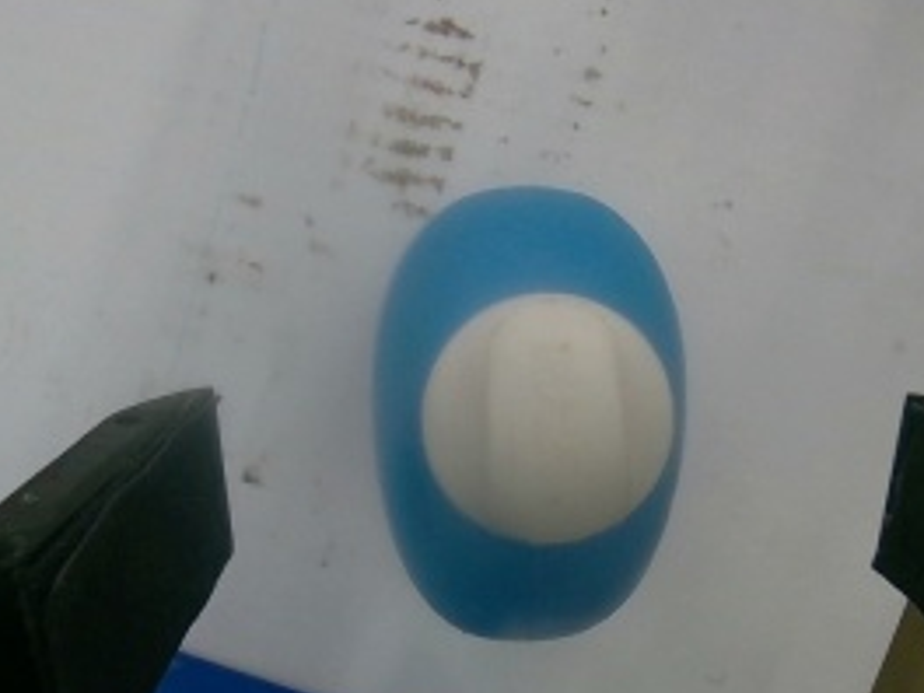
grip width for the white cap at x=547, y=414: 3.2 centimetres
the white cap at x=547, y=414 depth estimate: 9.0 centimetres
